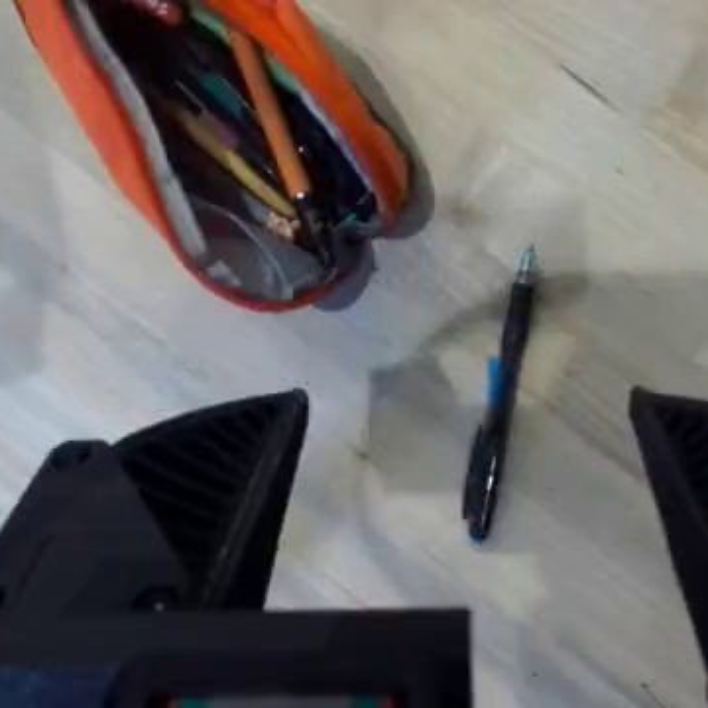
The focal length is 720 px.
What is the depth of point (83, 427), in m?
0.378
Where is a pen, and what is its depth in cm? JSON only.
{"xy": [496, 402], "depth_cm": 34.7}
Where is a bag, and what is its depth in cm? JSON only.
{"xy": [215, 160], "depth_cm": 33.7}
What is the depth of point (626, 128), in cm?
33.9
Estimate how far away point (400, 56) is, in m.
0.347
